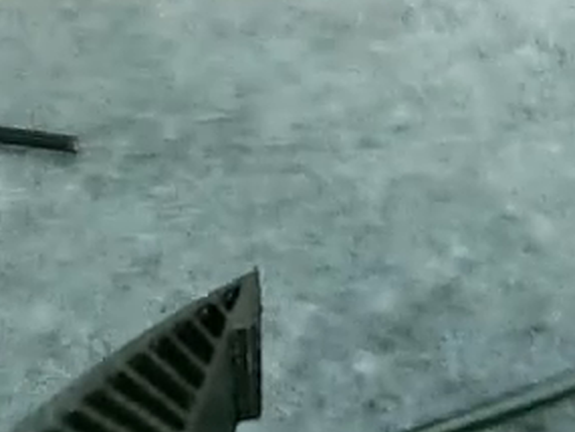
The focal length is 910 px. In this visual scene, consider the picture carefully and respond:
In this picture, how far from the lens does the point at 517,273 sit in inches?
7.86

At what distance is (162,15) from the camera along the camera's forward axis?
0.785 feet

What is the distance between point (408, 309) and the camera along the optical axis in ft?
0.662

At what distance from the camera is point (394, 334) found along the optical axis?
0.658ft

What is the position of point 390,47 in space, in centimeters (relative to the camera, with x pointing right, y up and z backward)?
(2.6, 4.2, -22.4)

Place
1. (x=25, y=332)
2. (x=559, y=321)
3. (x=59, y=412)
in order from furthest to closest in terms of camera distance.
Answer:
(x=25, y=332)
(x=559, y=321)
(x=59, y=412)

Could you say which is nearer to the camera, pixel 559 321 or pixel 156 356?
pixel 156 356

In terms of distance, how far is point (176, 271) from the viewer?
215 mm

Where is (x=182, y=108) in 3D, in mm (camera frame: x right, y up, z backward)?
(-26, 27, -229)

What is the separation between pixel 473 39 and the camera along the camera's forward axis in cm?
22.1

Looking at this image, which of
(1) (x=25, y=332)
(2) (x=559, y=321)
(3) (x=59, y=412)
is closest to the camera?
(3) (x=59, y=412)

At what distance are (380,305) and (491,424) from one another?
1.34 inches

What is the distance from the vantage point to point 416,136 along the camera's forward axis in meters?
0.215

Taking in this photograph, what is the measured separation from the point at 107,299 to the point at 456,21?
0.355 feet

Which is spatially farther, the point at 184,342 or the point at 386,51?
the point at 386,51

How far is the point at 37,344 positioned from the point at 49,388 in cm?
1.1

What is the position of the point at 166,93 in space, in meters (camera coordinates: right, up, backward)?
(-0.031, 0.031, -0.231)

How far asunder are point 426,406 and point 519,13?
0.319 feet

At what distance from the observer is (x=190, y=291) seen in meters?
0.213

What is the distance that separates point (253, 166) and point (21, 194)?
0.195 ft

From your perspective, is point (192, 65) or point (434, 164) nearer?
point (434, 164)

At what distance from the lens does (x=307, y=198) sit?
0.215 m

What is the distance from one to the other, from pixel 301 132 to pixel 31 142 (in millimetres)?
69
